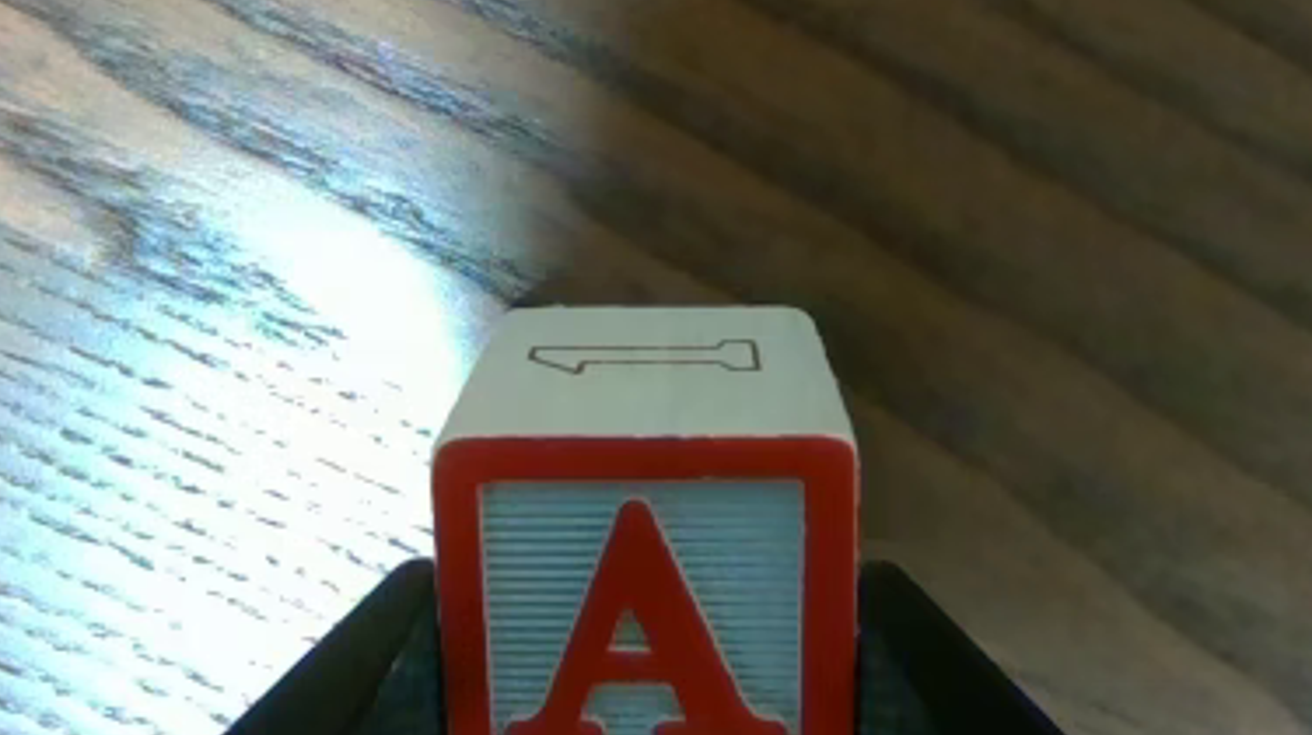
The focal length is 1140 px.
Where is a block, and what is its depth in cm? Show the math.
Location: (649, 439)
Edges: (439, 556), (855, 556)
Size in the image = 855 - 439 = 416 px
Physical size ~ 2.9 cm
Distance = focal length * physical size / size in the image = 1140 * 2.9 / 416 = 7.9 cm
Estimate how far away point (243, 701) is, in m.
0.117
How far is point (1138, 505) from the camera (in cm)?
10.9
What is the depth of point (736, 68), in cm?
10.1
